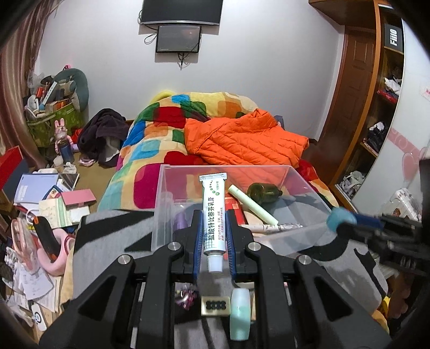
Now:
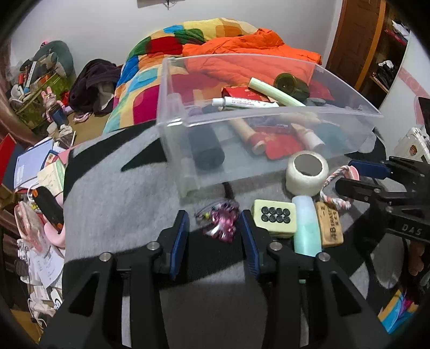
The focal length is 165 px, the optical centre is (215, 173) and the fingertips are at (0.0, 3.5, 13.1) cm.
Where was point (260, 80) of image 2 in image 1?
[238, 186]
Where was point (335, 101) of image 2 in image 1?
[305, 197]
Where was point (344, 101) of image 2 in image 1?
[310, 201]
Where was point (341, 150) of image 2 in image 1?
[296, 247]
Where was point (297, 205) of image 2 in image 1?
[236, 296]
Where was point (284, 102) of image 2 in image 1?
[252, 209]
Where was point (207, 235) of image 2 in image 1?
[175, 303]
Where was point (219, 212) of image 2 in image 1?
[185, 292]
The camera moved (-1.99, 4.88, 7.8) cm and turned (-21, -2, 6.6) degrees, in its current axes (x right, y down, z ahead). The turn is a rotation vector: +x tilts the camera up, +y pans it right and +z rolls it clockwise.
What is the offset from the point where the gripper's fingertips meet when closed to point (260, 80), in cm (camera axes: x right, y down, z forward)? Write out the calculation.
Match in image 1: (238, 186)
Lens distortion: too large to triangulate
Estimated depth: about 21.9 cm
Right of the camera: about 7.0 cm
Down from the camera: about -14.4 cm
From the fingertips = (right, down, depth) - fingertips = (7.0, -14.4, 21.9) - (0.0, 3.5, 13.1) = (7.0, -17.9, 8.8) cm
Would the fingertips close on that exact spot? no
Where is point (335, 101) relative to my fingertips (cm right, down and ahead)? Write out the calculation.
Match in image 1: (305, 197)
Lens distortion: too large to triangulate
Estimated depth: about 19.6 cm
Right of the camera: about 19.4 cm
Down from the camera: about -11.7 cm
From the fingertips = (right, down, depth) - fingertips = (19.4, -11.7, 19.6) - (0.0, 3.5, 13.1) = (19.4, -15.2, 6.5) cm
Would the fingertips close on that exact spot? no
